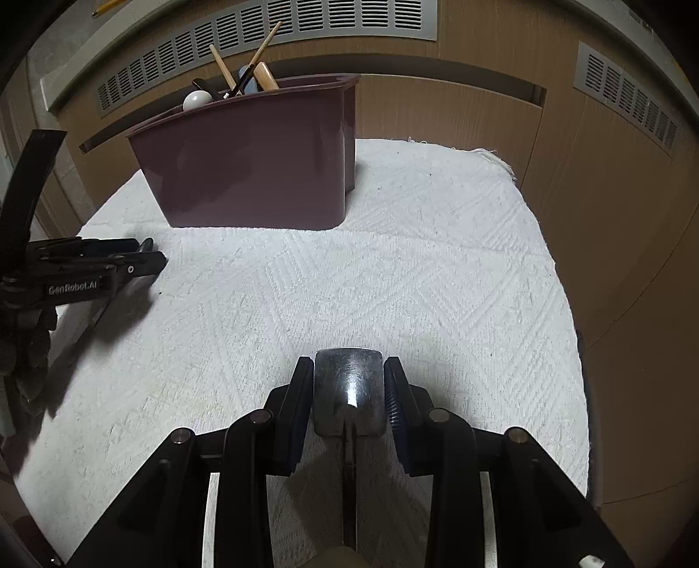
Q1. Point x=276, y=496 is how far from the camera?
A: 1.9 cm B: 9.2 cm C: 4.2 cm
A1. B

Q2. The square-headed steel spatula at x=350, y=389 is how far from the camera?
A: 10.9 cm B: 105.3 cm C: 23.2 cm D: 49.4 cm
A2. A

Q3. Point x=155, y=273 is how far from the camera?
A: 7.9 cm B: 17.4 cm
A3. B

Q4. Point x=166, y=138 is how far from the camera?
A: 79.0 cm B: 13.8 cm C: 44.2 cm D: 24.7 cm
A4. B

